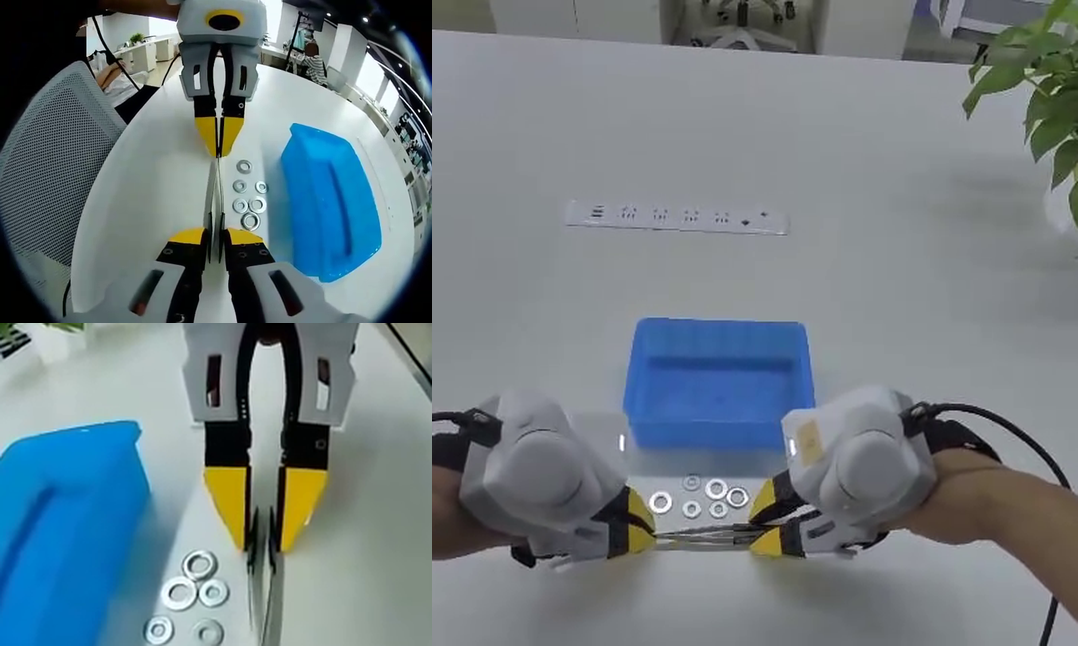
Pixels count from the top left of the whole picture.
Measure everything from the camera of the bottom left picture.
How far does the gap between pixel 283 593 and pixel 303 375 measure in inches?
4.26

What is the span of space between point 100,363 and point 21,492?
1.104 feet

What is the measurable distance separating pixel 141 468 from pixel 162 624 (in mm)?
99

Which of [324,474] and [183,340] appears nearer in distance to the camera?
[324,474]

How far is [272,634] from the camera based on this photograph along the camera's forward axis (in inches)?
5.27

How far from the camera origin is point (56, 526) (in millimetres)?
208

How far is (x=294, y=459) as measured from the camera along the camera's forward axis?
14.6 cm

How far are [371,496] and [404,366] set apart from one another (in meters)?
0.275

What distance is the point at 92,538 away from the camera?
145 millimetres

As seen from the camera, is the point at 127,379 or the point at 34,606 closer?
the point at 34,606

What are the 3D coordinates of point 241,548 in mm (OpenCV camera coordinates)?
(13, 34, 163)

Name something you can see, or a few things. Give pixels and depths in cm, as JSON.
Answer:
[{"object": "tweezers", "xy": [266, 618], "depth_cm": 14.1}, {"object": "container", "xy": [32, 572], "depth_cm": 18.2}, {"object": "washers", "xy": [187, 599], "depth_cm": 15.4}]

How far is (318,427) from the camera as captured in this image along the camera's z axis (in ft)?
0.465

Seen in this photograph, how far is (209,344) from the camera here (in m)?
0.142

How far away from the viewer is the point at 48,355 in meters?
0.578

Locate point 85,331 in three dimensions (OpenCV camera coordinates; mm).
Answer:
(-274, -332, 560)

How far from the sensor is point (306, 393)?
140mm
